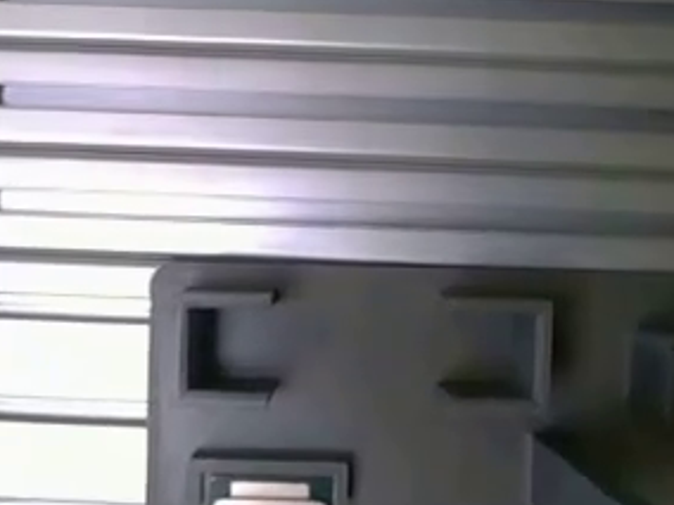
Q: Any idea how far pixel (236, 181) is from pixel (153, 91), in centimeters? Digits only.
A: 4.7
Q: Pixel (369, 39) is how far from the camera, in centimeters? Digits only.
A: 35.7
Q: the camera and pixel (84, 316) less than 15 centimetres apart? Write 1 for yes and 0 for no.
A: 0
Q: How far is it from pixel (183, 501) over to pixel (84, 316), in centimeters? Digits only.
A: 8.0
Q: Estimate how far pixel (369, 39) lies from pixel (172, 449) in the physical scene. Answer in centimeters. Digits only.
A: 17.1
